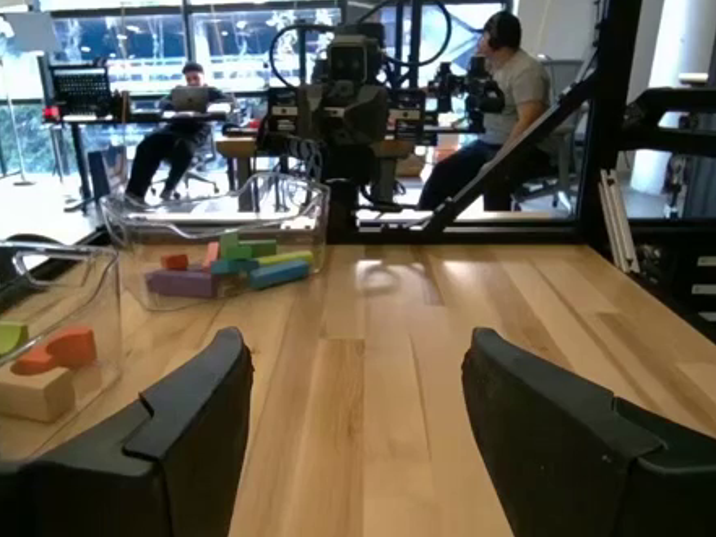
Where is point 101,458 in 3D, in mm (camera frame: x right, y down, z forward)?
(-28, 21, 55)

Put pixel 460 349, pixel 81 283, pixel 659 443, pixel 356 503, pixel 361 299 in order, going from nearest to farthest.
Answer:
pixel 659 443, pixel 356 503, pixel 460 349, pixel 361 299, pixel 81 283

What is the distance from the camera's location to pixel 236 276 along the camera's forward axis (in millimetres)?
576

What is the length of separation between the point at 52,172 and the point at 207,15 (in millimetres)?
1594

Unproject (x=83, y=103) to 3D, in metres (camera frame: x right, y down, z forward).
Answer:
(-1.876, -1.133, 3.406)

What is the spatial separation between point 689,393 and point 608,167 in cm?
43.6

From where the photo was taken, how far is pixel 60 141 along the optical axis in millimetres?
3570

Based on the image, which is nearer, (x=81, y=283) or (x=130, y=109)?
(x=81, y=283)

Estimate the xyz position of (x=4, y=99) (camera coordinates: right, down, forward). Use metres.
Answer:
(-2.479, -1.185, 3.425)

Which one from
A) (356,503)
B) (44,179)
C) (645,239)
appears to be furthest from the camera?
(44,179)

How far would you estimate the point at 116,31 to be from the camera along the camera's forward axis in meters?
3.362

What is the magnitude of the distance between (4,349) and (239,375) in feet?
1.424

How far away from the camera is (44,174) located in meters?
3.620

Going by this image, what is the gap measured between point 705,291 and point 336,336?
627mm

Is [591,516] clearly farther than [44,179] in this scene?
No

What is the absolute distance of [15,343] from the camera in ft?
1.398

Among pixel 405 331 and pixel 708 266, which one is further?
pixel 708 266

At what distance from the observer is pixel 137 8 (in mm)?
3324

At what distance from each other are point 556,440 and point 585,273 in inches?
21.00

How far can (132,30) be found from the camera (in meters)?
3.361

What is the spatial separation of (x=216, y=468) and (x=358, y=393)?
31.7 cm

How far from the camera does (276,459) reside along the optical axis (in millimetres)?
325

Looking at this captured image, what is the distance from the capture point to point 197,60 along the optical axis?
341.5 centimetres
